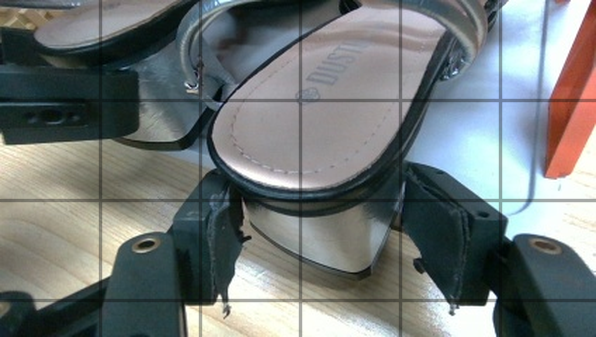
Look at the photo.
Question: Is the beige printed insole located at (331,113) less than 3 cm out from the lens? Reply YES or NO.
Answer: NO

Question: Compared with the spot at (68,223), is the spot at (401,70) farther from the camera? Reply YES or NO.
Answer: NO

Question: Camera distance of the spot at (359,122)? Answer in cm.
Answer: 6.5 cm, roughly.

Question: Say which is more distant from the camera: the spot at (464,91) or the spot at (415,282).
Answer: The farther one is the spot at (464,91).

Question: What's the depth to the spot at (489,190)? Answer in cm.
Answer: The camera is 11.2 cm from the spot at (489,190).

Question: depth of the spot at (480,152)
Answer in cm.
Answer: The spot at (480,152) sits about 12.1 cm away.

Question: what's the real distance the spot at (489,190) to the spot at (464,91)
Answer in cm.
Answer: About 5.1 cm apart.

